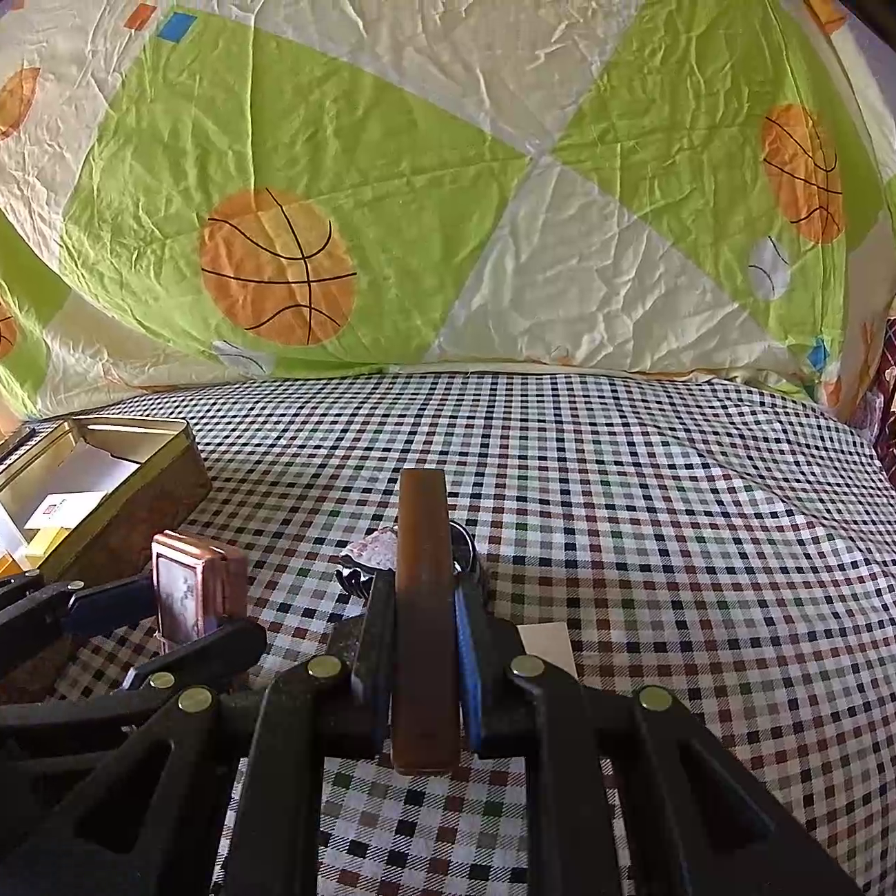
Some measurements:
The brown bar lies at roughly 0.09 metres from the camera.
